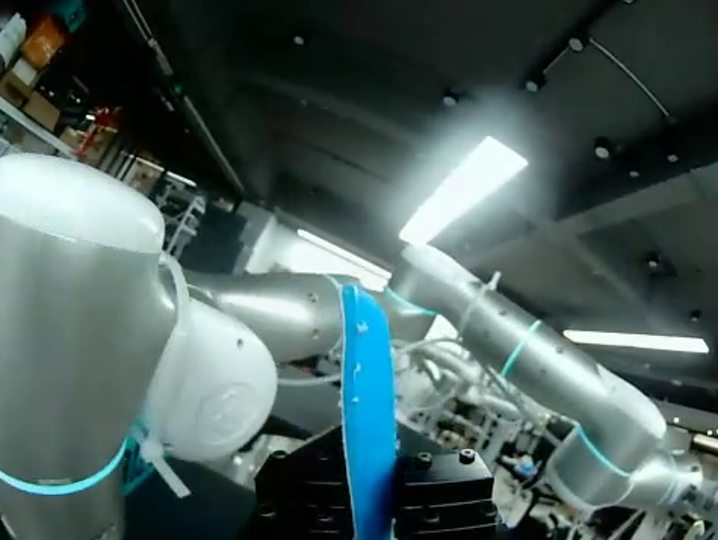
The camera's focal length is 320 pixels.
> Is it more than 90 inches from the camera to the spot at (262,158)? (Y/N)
Y
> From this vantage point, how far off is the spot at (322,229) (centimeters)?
Looking through the camera, the spot at (322,229) is about 478.1 centimeters away.
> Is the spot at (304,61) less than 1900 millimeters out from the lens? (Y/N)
N
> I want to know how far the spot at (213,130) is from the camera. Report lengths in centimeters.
The camera is separated from the spot at (213,130) by 337.2 centimeters.
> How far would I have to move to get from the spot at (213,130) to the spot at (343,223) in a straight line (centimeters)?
The distance from the spot at (213,130) to the spot at (343,223) is 236.2 centimeters.
